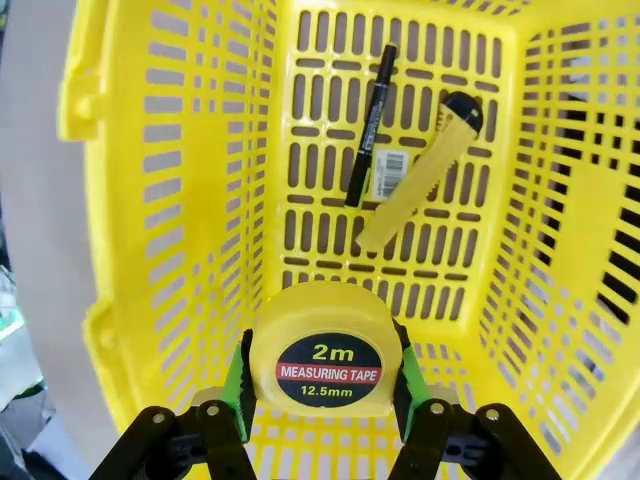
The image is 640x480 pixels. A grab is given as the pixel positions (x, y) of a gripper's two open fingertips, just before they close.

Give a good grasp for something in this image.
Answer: [[395, 160], [446, 193]]

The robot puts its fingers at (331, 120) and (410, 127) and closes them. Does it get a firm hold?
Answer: Yes

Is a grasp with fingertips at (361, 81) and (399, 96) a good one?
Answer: Yes

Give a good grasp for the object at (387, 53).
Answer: [[350, 122], [393, 133]]

